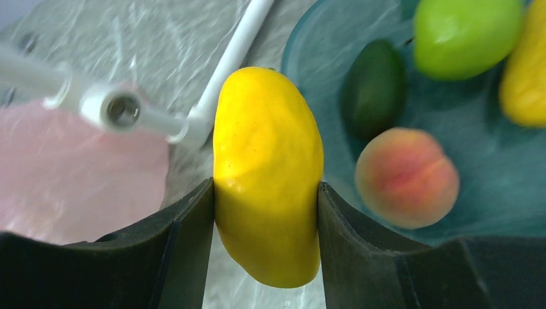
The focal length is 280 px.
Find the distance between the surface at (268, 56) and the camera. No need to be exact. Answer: The depth is 35 cm.
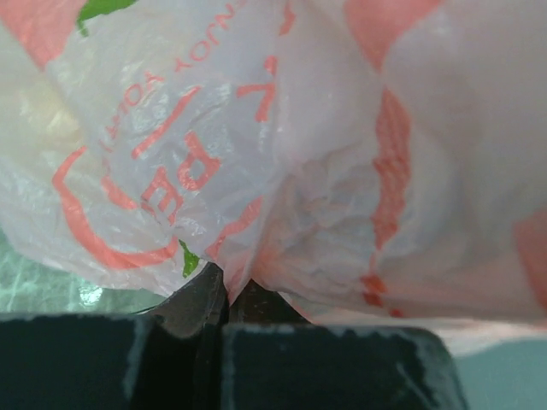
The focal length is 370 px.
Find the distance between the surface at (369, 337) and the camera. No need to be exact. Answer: The depth is 3 cm.
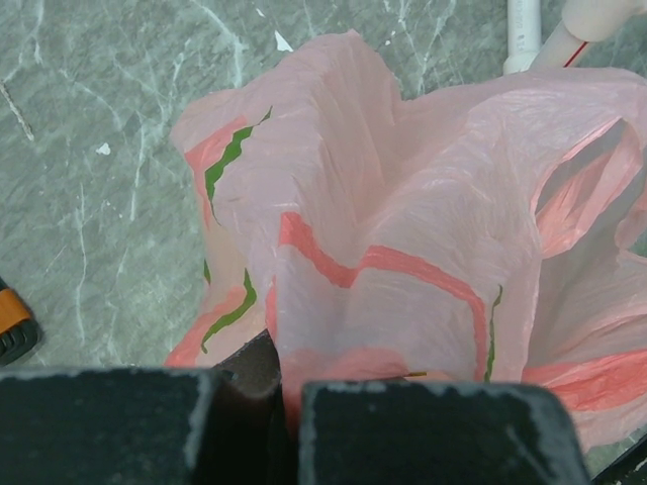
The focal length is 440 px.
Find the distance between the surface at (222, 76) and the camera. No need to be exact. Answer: The depth is 38 cm.
